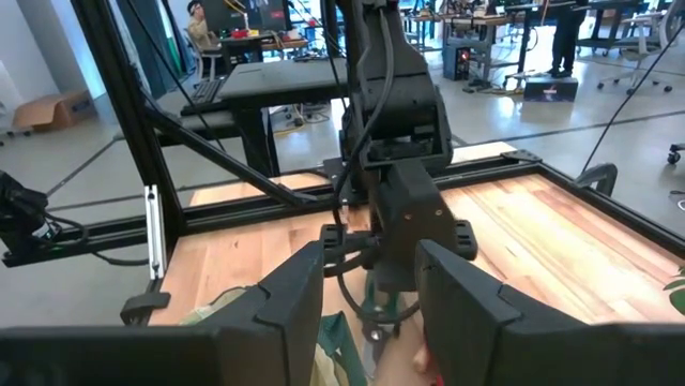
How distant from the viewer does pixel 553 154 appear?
275.8 cm

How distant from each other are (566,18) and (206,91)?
4.565 m

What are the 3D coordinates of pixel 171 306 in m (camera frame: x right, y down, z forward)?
(-0.231, 0.153, 0.477)

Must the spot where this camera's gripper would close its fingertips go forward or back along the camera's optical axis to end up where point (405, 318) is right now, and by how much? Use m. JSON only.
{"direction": "forward", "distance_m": 0.297}

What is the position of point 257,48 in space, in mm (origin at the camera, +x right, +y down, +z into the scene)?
(-818, -1457, 3455)

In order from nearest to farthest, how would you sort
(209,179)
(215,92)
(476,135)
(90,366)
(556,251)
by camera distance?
1. (90,366)
2. (556,251)
3. (215,92)
4. (209,179)
5. (476,135)

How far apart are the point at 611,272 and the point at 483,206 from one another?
0.214 metres

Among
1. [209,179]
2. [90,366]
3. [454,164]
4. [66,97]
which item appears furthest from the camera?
[66,97]

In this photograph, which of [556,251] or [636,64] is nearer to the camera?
[556,251]

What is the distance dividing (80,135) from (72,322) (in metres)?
3.600

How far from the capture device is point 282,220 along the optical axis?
64.6 cm

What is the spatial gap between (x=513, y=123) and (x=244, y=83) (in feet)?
10.186

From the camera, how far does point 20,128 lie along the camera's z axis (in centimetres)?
428.3

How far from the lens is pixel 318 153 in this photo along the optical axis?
121.01 inches

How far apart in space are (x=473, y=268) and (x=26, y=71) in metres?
6.193

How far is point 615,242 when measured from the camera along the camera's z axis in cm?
51.4

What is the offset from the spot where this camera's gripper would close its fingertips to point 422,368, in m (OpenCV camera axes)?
(0.077, 0.164, 0.255)

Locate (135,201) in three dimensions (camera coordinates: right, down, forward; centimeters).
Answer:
(-152.2, 4.4, 257.8)

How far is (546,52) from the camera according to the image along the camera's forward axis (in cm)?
453.9

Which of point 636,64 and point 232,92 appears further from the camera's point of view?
point 636,64

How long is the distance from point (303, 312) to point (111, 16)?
22.24 inches

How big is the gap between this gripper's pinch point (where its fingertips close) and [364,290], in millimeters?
372

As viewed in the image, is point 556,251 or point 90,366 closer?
point 90,366

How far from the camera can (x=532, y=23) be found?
417.4 cm

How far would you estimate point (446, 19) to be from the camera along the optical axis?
4820mm

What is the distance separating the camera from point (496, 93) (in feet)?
14.493

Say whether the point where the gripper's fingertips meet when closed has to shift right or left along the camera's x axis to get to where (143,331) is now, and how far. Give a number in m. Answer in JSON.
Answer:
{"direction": "left", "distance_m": 0.030}
